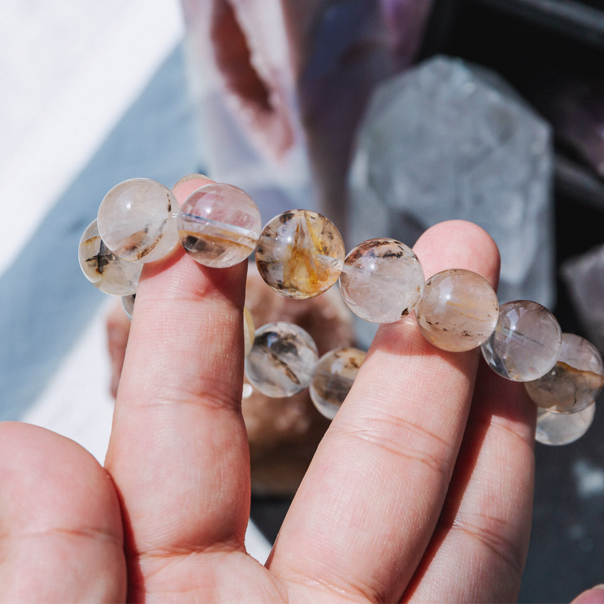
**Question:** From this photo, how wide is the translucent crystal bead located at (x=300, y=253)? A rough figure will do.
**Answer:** Approximately 13 millimetres

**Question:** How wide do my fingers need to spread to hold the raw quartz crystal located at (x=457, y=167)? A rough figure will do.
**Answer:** Approximately 64 millimetres

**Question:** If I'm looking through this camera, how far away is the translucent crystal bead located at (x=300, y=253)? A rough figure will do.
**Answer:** Approximately 129 millimetres

